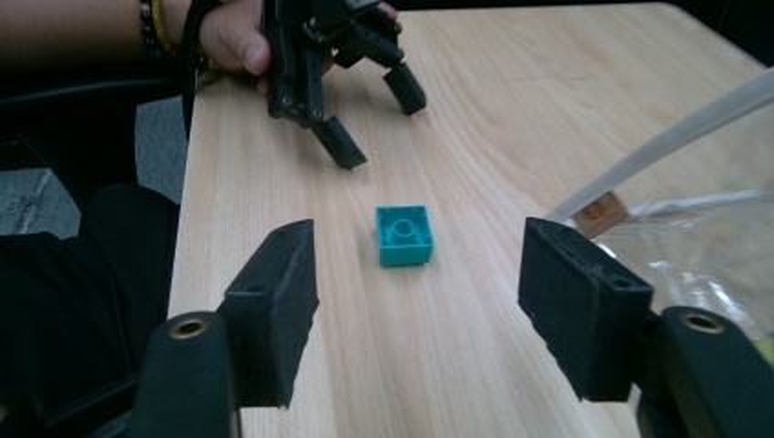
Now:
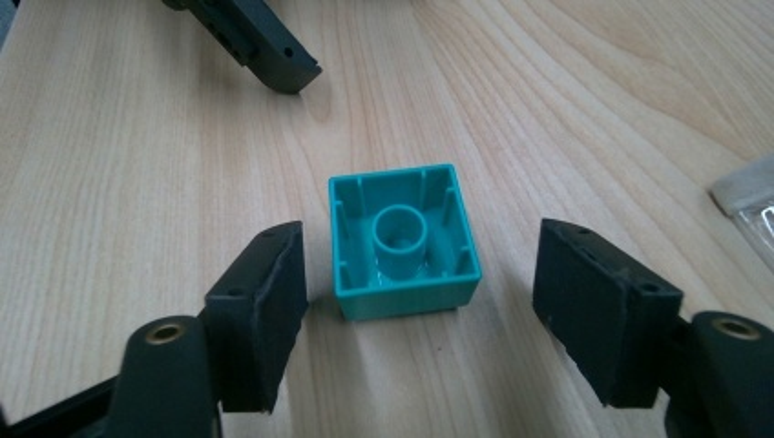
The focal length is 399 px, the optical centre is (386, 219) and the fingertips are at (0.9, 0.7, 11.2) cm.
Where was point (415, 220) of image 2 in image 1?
[409, 226]
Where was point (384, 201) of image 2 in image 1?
[396, 218]
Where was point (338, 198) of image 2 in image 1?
[380, 214]
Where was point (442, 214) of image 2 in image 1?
[420, 225]
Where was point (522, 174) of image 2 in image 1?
[457, 215]
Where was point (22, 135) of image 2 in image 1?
[213, 178]
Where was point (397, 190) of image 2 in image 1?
[401, 214]
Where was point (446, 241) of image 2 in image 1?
[421, 235]
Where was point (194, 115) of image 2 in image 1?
[299, 175]
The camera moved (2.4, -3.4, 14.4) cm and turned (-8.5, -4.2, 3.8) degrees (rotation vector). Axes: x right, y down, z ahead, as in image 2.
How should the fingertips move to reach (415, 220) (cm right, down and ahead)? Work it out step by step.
Same point in image 1: (409, 226)
Lens distortion: small
Without the rotation = (409, 226) rotated by (8.5, 4.2, -3.8) degrees = (437, 164)
Disparity in y = 164 − 220 = -56 px
Pixels from centre = 164 − 219 = -55 px
Depth = (focal length × move down − pixels from centre × move ahead) ÷ disparity = (399 × (-3.4) − (-55) × 14.4) ÷ (-56) = (-1356.6 − (-792)) ÷ (-56) = -564.6 ÷ (-56) = 10.1 cm
Right of the camera = (x − centre x) × depth ÷ focal length = (415 − 386) × 10.1 ÷ 399 = 0.7 cm
Down from the camera = (y − centre y) × depth ÷ focal length = (220 − 219) × 10.1 ÷ 399 = 0.0 cm
Offset = (right, down, depth) − fingertips = (0.7, 0.0, 10.1) − (0.9, 0.7, 11.2) = (-0.2, -0.7, -1.1) cm
Would the fingertips close on that exact spot? yes
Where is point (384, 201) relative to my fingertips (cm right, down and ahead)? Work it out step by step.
Same point in image 1: (396, 218)
Lens distortion: small
Without the rotation = (396, 218) rotated by (8.5, 4.2, -3.8) degrees = (424, 157)
Disparity in y = 157 − 201 = -44 px
Pixels from centre = 157 − 219 = -62 px
Depth = (focal length × move down − pixels from centre × move ahead) ÷ disparity = (399 × (-3.4) − (-62) × 14.4) ÷ (-44) = (-1356.6 − (-892.8)) ÷ (-44) = -463.8 ÷ (-44) = 10.5 cm
Right of the camera = (x − centre x) × depth ÷ focal length = (384 − 386) × 10.5 ÷ 399 = -0.1 cm
Down from the camera = (y − centre y) × depth ÷ focal length = (201 − 219) × 10.5 ÷ 399 = -0.5 cm
Offset = (right, down, depth) − fingertips = (-0.1, -0.5, 10.5) − (0.9, 0.7, 11.2) = (-1.0, -1.2, -0.7) cm
Would the fingertips close on that exact spot? maybe
